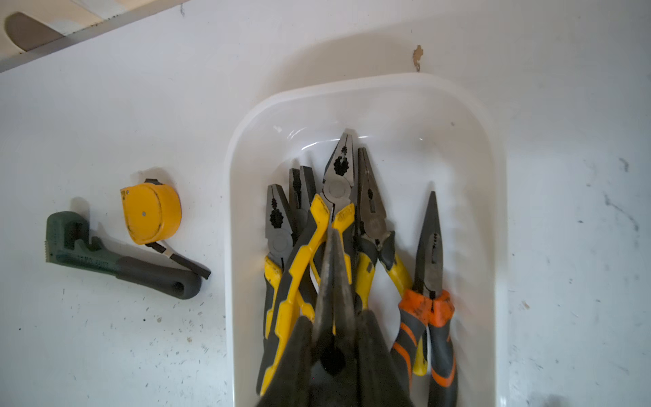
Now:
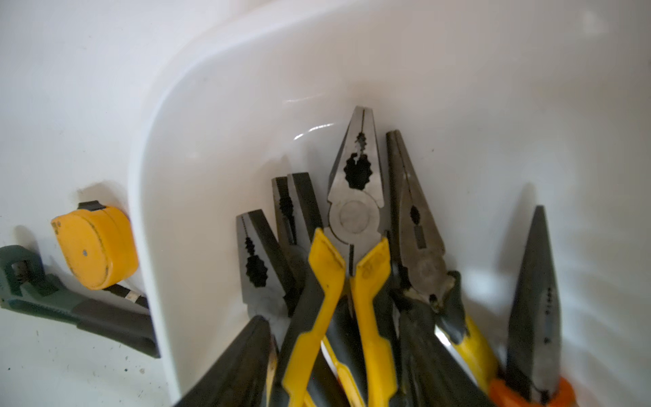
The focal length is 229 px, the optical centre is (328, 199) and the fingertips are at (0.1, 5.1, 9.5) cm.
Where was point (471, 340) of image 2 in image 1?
[397, 267]
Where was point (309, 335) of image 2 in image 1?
[306, 247]
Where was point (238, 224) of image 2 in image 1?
[268, 190]
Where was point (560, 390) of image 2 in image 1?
[442, 295]
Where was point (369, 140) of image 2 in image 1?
[348, 150]
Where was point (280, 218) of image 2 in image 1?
[292, 192]
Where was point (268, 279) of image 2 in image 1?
[283, 223]
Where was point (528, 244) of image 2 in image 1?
[426, 211]
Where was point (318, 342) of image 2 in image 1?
[310, 254]
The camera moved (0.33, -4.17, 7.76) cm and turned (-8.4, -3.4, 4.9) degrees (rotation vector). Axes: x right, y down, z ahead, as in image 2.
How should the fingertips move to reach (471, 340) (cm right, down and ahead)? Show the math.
In image 1: (397, 267)
Lens distortion: small
With the camera's turn undone = (397, 267) rotated by (8.4, 3.4, -4.9) degrees = (414, 226)
Disparity in y = 226 - 340 = -114 px
Pixels from centre = 226 - 199 = 27 px
Depth = (focal length * move down - pixels from centre * move ahead) / disparity = (229 * (-4.17) - 27 * 7.76) / (-114) = (-954.93 - 209.52) / (-114) = -1164.45 / (-114) = 10.2 cm
Right of the camera: about 6.4 cm
Down from the camera: about 5.9 cm
Offset = (right, down, depth) - fingertips = (6.4, 5.9, 10.2) - (0.1, 5.1, 9.5) = (6.3, 0.8, 0.7) cm
Would the fingertips close on that exact spot? no
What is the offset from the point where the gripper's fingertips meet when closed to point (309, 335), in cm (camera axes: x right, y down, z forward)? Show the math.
In image 1: (306, 247)
Lens distortion: small
With the camera's turn undone = (306, 247) rotated by (8.4, 3.4, -4.9) degrees = (323, 214)
Disparity in y = 214 - 335 = -121 px
Pixels from centre = 214 - 199 = 15 px
Depth = (focal length * move down - pixels from centre * move ahead) / disparity = (229 * (-4.17) - 15 * 7.76) / (-121) = (-954.93 - 116.4) / (-121) = -1071.33 / (-121) = 8.9 cm
Right of the camera: about -0.7 cm
Down from the camera: about 4.9 cm
Offset = (right, down, depth) - fingertips = (-0.7, 4.9, 8.9) - (0.1, 5.1, 9.5) = (-0.8, -0.2, -0.6) cm
Would the fingertips close on that exact spot? yes
